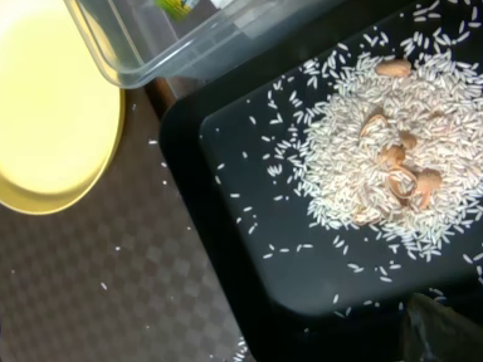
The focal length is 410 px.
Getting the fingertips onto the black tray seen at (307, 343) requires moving 75 mm to the right, 140 mm down and 129 mm forward.
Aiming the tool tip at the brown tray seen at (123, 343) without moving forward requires 60 mm to the left and 196 mm down.
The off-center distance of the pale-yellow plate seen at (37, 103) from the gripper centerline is 137 mm to the left.
